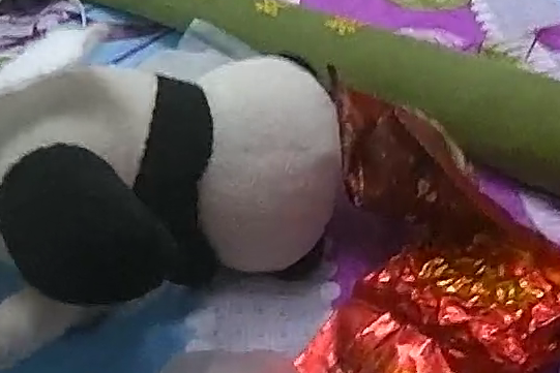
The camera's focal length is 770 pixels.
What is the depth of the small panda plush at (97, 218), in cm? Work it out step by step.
Real size ≈ 5.5 cm
Opposite edges: (59, 70), (119, 304)
Apparent size = √((119 − 59)² + (304 − 70)²) = 242 px
Depth = focal length × real size ÷ apparent size = 770 × 5.5 ÷ 242 = 17.5 cm
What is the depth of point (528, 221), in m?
0.209
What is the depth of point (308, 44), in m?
0.268
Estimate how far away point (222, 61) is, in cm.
29.5
